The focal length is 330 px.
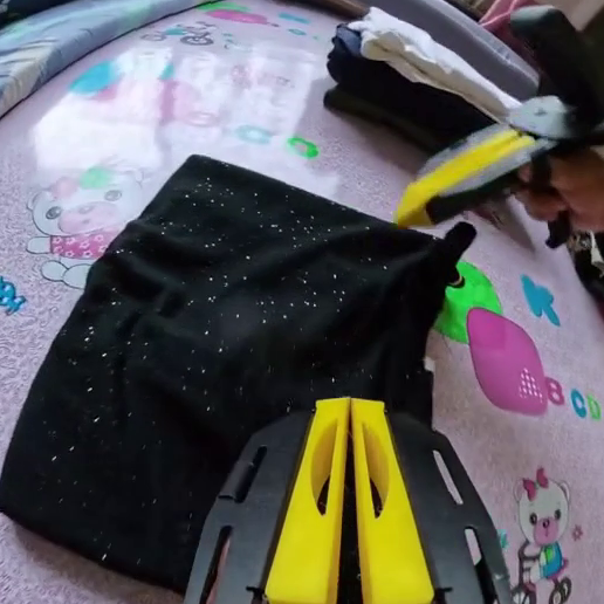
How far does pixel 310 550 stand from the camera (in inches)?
2.30

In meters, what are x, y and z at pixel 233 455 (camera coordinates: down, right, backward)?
(0.075, -0.037, -0.153)

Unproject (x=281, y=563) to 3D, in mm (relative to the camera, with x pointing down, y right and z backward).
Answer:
(55, -7, -56)

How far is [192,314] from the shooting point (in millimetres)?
191

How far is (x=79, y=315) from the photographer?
169mm

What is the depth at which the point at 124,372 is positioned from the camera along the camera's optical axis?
0.16m

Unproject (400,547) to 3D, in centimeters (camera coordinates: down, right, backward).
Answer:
(5.4, 2.1, -5.7)

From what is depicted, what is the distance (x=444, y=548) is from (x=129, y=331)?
0.18 m

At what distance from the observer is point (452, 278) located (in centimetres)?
30.8

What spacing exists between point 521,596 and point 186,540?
27.7 cm

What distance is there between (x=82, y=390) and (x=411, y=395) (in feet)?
0.69

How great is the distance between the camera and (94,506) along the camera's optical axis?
0.12 metres

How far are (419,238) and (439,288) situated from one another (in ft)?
0.17

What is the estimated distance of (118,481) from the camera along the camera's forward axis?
0.424ft

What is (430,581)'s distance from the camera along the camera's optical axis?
47 millimetres

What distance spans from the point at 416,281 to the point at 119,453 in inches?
9.96

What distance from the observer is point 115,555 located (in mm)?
109
